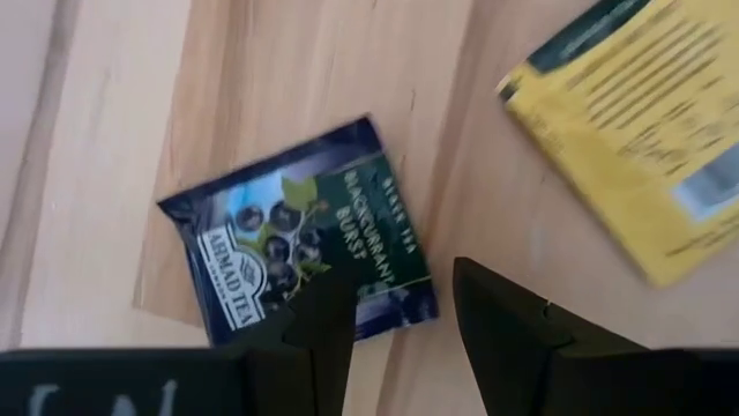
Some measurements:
### From the fingertips, how far forward (along the gripper axis) is the dark tea sachet at [301, 215] in mm? No need to be exact. Tell me briefly.
The dark tea sachet at [301, 215] is 10 mm ahead.

### Sideways distance, fingertips to the dark tea sachet at [301, 215] in mm? No need to be exact. Tell me briefly.
I'd say 32 mm to the left.

